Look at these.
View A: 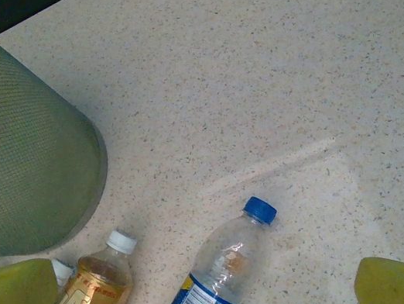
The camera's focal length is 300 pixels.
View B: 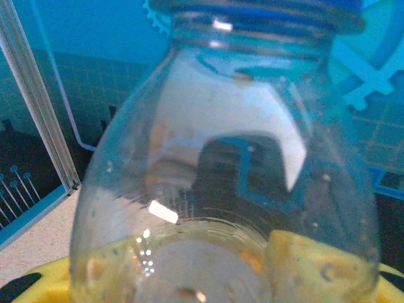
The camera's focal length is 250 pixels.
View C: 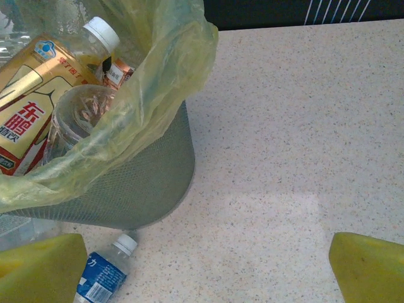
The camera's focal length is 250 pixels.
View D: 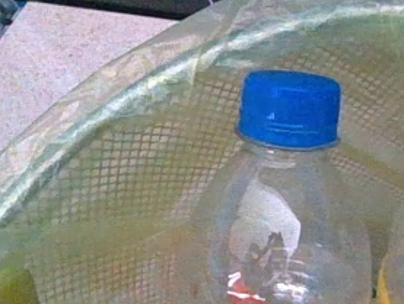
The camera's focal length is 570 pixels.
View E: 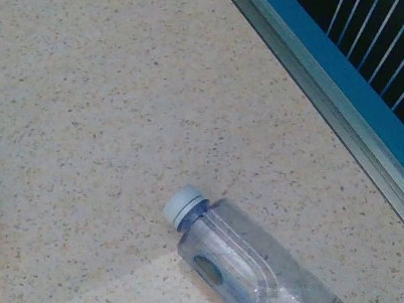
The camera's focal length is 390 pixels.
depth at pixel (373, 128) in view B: 0.37m
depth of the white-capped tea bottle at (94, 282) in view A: 0.29m
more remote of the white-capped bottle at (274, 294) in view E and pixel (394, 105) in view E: Pixel (394, 105) in view E
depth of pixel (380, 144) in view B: 0.37m
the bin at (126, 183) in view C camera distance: 0.20m
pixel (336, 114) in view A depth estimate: 0.34m
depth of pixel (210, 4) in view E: 0.45m
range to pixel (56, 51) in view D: 0.64m
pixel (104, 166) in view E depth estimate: 0.34m
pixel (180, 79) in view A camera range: 0.41m
